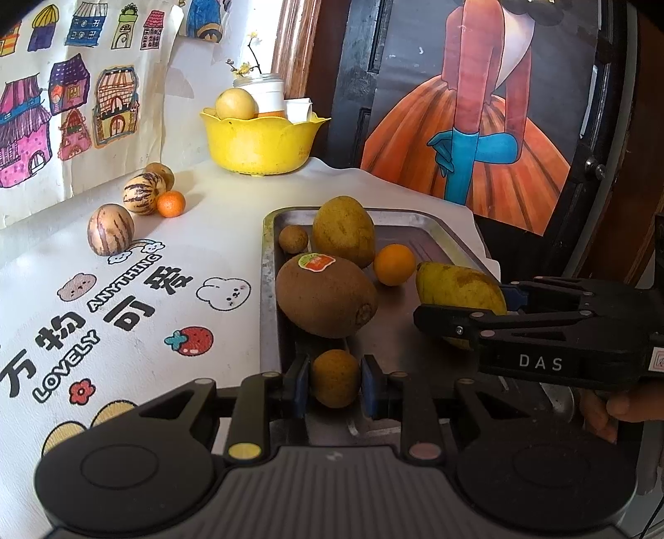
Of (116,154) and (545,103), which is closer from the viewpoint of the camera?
(116,154)

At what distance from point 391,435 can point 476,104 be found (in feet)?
2.624

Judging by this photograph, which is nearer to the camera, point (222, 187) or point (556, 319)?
point (556, 319)

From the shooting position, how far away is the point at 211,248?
0.871 feet

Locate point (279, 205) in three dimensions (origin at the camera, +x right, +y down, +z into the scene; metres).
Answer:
(-0.068, -0.101, 0.368)

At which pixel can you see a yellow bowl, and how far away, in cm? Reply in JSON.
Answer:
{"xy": [259, 139], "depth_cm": 39.0}

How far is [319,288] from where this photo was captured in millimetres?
171

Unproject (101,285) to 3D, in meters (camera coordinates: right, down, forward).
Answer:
(-0.187, -0.002, 0.196)

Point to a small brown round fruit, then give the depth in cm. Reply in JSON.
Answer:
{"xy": [335, 378], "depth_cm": 13.4}

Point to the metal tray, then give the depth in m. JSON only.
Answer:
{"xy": [449, 236], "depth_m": 0.316}

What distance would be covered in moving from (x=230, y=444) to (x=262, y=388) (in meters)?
0.032

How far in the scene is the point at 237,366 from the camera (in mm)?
166

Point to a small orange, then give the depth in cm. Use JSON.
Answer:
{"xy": [171, 204], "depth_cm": 29.3}

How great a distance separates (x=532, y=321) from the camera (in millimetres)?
124

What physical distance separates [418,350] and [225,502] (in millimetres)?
173

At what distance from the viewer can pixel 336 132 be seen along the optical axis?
73.5 cm

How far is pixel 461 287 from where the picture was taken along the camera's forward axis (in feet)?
0.588

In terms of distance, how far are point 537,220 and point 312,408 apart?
910 mm

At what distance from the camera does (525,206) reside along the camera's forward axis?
749 mm

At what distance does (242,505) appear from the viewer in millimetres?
41

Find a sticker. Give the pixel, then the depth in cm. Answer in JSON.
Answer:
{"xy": [317, 263], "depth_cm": 17.8}

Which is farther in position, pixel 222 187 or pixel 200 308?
pixel 222 187
